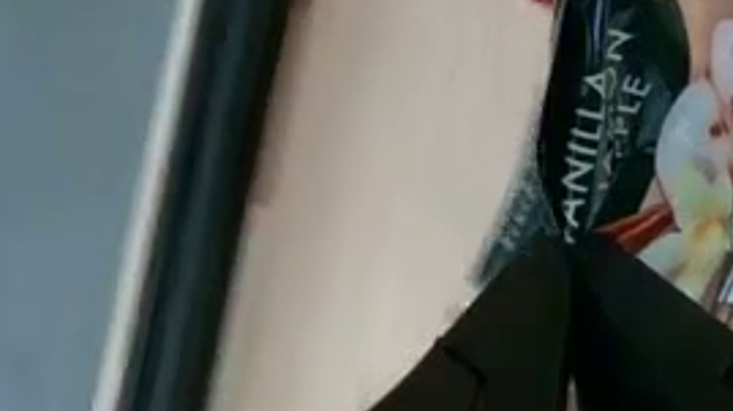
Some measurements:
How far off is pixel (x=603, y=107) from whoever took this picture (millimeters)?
104 millimeters

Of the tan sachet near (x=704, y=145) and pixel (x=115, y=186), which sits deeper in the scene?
pixel (x=115, y=186)

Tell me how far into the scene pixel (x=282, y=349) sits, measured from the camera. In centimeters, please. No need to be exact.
27 centimeters

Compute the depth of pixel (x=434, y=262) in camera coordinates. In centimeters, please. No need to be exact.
25 centimeters

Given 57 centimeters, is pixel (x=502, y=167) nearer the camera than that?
yes

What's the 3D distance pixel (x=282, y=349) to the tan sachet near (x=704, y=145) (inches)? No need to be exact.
7 inches

